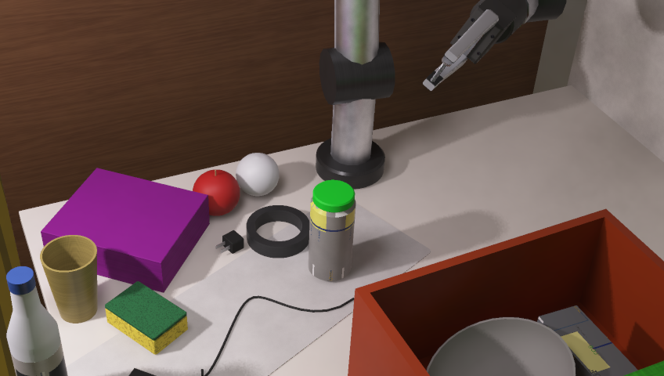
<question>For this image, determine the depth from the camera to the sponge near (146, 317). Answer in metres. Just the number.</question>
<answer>1.28</answer>
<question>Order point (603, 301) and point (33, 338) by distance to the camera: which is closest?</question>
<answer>point (33, 338)</answer>
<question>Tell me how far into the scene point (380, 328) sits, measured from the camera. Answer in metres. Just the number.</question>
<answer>1.11</answer>
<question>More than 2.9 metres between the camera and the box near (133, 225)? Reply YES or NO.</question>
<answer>NO</answer>
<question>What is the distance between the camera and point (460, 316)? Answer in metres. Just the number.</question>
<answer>1.27</answer>
